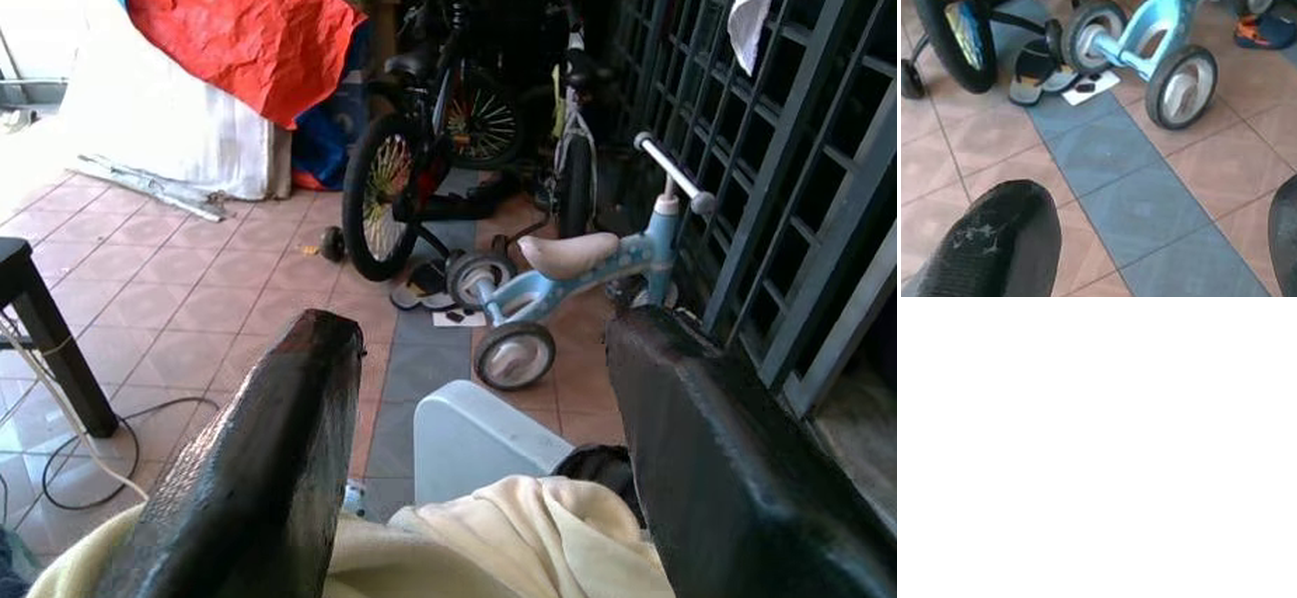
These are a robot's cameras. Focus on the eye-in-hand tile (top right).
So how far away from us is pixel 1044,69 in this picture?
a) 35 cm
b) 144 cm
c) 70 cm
b
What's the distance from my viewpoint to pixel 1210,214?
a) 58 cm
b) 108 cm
b
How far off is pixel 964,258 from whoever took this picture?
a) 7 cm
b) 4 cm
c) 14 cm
a
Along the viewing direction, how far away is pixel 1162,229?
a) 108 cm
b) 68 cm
a
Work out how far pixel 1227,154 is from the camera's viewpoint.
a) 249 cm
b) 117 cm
b
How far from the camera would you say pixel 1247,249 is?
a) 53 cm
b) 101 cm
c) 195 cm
b
